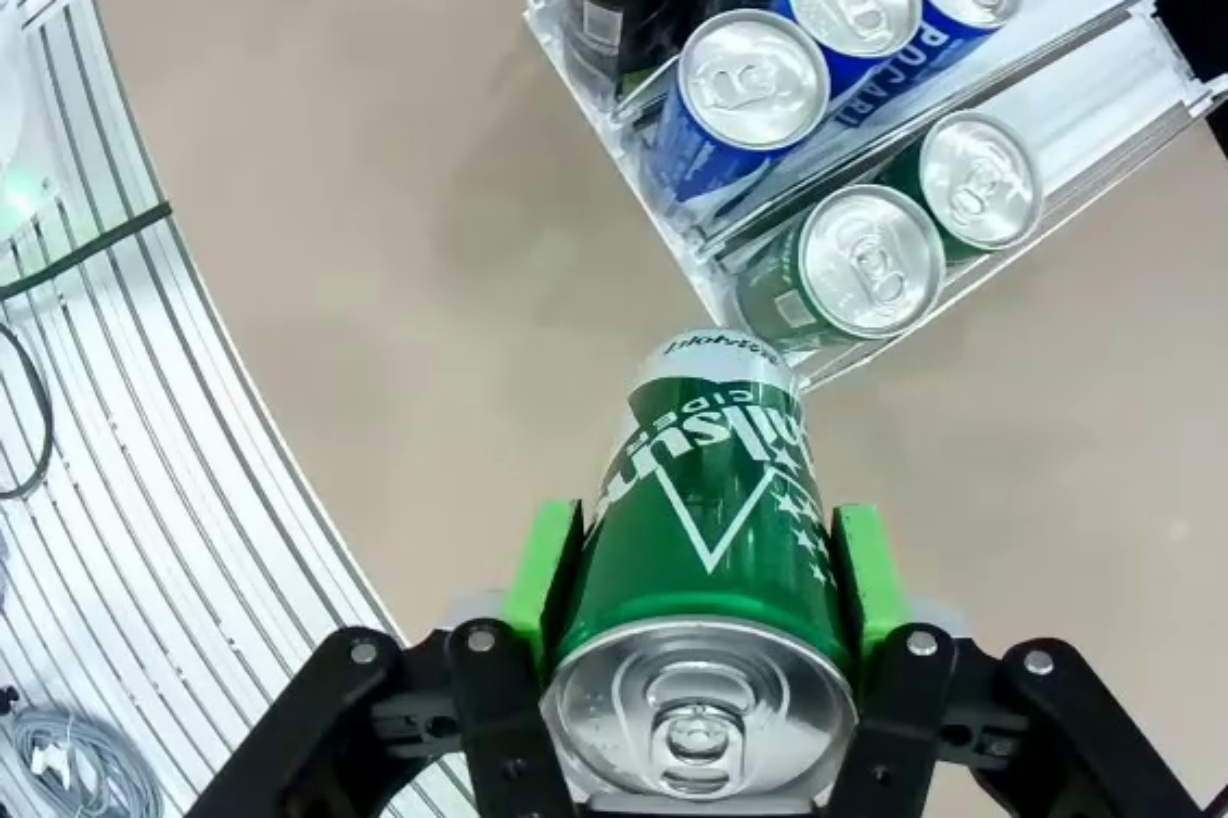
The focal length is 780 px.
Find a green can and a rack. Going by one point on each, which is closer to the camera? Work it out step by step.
Green can: pixel (851, 274), depth ≈ 25.4 cm
Rack: pixel (1088, 74), depth ≈ 42.9 cm
Depths: 25.4 < 42.9
Answer: green can
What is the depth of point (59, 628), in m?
0.437
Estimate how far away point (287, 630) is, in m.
0.469
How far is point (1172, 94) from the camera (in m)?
0.439
